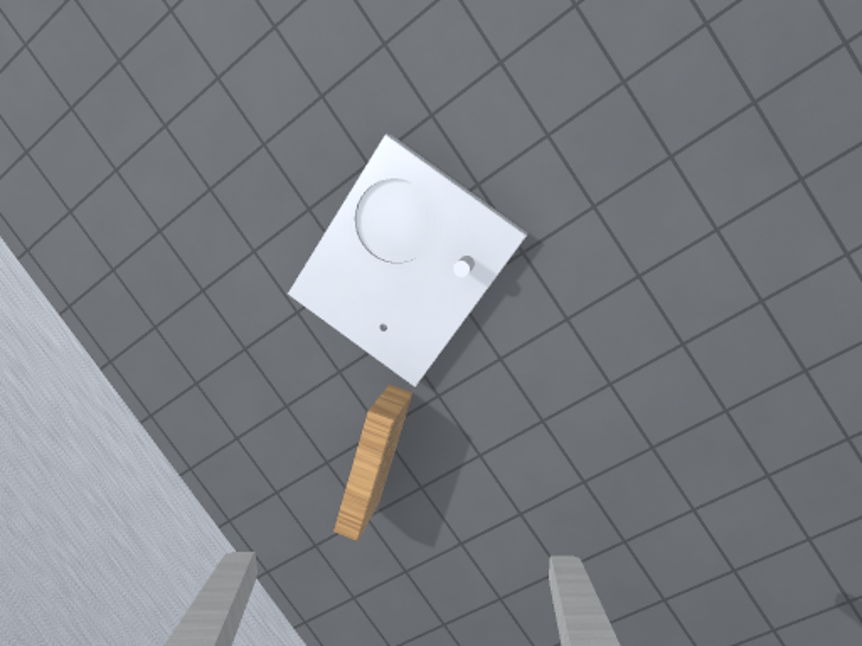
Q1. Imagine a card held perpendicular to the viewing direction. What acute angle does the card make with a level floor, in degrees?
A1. Approx. 19 deg

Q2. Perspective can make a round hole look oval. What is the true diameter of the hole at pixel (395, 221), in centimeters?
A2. Approx. 4.5 cm

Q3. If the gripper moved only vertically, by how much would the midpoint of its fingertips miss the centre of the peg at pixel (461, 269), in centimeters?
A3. Approx. 3.7 cm

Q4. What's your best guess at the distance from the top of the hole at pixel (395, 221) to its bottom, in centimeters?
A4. Approx. 0.3 cm

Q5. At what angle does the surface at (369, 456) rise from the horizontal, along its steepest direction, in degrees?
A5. Approx. 0 deg

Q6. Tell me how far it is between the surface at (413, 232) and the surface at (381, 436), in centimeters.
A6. Approx. 11.1 cm

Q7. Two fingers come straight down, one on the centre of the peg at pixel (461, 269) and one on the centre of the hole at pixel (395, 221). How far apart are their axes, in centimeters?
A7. Approx. 4.5 cm

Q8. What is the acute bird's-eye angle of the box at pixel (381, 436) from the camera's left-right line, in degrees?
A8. Approx. 73 deg

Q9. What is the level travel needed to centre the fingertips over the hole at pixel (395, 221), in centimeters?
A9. Approx. 8.0 cm

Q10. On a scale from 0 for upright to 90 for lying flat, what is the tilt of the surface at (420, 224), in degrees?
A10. Approx. 90 deg

